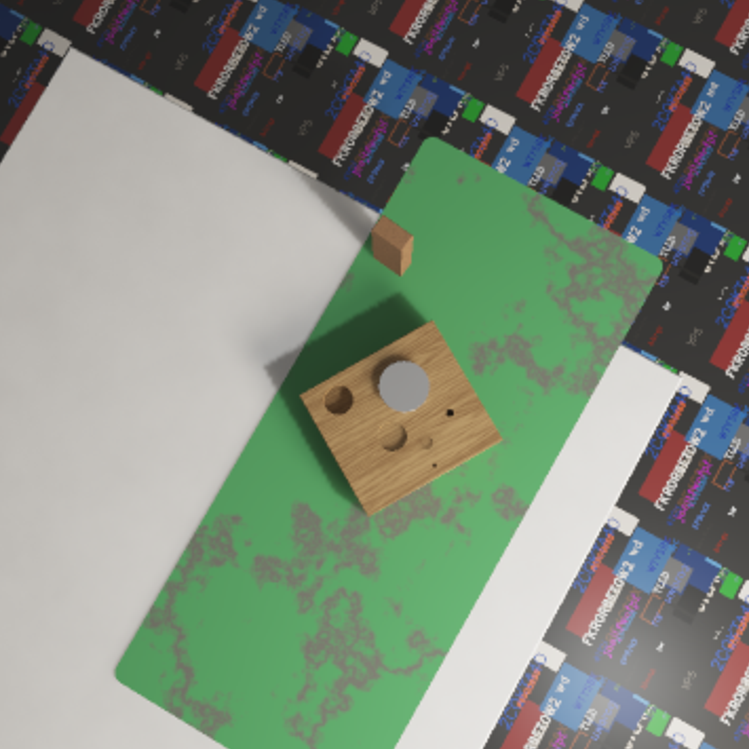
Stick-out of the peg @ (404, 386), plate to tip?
0.3 inches
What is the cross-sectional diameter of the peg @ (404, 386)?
1.8 inches
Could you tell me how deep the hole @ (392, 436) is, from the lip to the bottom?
0.2 inches
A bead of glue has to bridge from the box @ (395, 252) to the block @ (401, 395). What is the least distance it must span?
2.2 inches
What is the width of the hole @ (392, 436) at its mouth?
1.1 inches
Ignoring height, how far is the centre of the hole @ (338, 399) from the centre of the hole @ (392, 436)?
2.4 inches
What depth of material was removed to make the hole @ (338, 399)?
0.5 inches
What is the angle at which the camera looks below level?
83 deg
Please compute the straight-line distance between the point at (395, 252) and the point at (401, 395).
5.2 inches
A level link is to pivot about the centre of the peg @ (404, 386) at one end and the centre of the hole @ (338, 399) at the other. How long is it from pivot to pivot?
2.4 inches
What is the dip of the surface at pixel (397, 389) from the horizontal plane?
0 deg
